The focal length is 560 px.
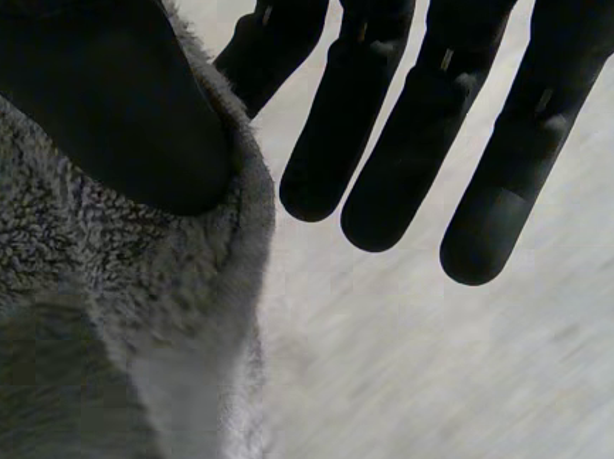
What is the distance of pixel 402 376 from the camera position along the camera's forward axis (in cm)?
57.6

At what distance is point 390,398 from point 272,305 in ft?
0.509

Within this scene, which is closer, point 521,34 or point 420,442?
point 420,442

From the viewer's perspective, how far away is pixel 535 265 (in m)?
0.652

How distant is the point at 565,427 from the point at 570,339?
0.326 feet

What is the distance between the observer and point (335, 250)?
1.973 feet

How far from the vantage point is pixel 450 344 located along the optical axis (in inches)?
23.58

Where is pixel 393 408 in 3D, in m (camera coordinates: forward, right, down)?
(0.564, 0.089, 0.185)

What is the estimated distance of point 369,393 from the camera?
0.563m

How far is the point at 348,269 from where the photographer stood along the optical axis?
23.53 inches

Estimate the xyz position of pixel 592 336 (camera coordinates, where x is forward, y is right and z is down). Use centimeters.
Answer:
(64.2, 33.1, 12.5)

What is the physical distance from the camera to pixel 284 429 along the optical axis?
53.4 cm

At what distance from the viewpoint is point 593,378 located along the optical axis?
62.6 cm

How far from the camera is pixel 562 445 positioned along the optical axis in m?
0.594

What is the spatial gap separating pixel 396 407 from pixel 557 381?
0.645ft

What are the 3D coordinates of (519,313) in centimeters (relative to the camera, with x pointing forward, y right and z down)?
(62.9, 24.1, 9.6)

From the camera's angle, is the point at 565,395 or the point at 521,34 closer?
the point at 565,395

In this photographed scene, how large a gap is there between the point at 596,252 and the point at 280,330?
40.2 cm

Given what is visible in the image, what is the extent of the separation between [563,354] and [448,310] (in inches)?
5.80
